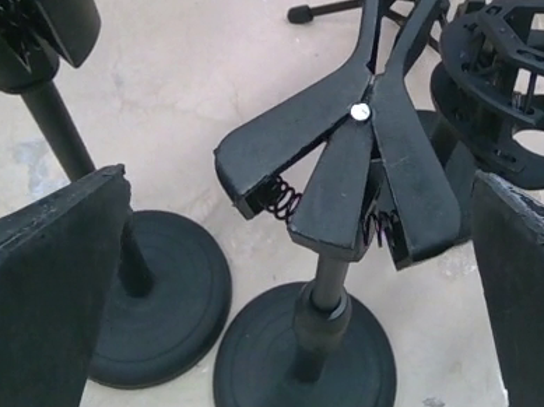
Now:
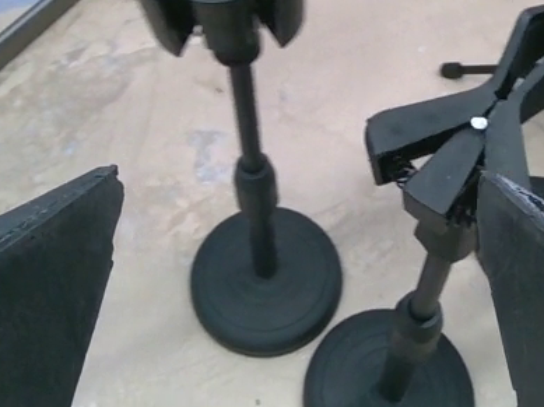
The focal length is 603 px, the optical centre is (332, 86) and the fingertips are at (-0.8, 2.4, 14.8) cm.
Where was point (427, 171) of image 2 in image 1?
[313, 194]
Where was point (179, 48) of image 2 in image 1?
out of view
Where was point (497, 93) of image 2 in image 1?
[369, 64]
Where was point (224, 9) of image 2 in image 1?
out of view
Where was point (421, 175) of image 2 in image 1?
[306, 201]
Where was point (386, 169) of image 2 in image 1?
[256, 202]
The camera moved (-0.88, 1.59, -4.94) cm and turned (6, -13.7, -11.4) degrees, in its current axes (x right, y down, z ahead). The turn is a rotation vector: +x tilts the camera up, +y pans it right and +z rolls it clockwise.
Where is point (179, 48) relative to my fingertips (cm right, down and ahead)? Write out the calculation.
In image 1: out of view, so can't triangulate
Depth by eye ≈ 20.2 cm
Right of the camera = (x - centre x) · depth / focal length = (179 - 332) · 20.2 / 603 = -5.1 cm
Down from the camera = (y - centre y) · depth / focal length = (48 - 86) · 20.2 / 603 = -1.3 cm
From the fingertips = (right, down, depth) - fingertips = (-5.1, -1.3, 20.2) - (-0.8, 2.4, 14.8) = (-4.3, -3.7, 5.4) cm
Would closing now pinch that exact spot? no
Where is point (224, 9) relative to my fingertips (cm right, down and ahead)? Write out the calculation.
In image 1: out of view, so can't triangulate
Depth by eye ≈ 17.9 cm
Right of the camera = (x - centre x) · depth / focal length = (224 - 332) · 17.9 / 603 = -3.2 cm
Down from the camera = (y - centre y) · depth / focal length = (9 - 86) · 17.9 / 603 = -2.3 cm
From the fingertips = (right, down, depth) - fingertips = (-3.2, -2.3, 17.9) - (-0.8, 2.4, 14.8) = (-2.4, -4.7, 3.1) cm
Would closing now pinch that exact spot? no
